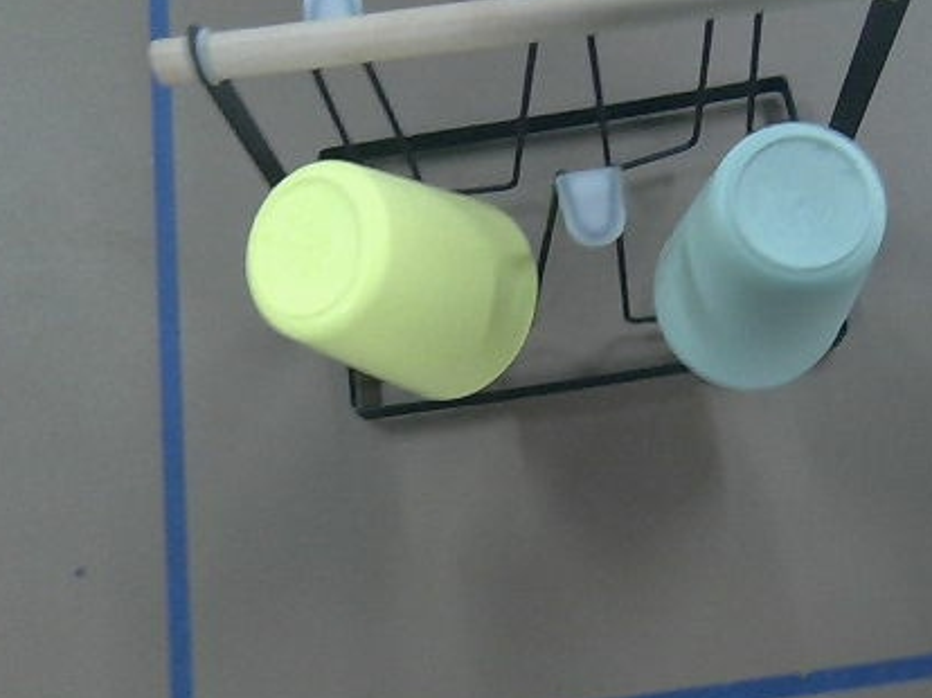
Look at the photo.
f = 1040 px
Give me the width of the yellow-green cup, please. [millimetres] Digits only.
65
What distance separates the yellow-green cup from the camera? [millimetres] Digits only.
328
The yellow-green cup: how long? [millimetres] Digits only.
103
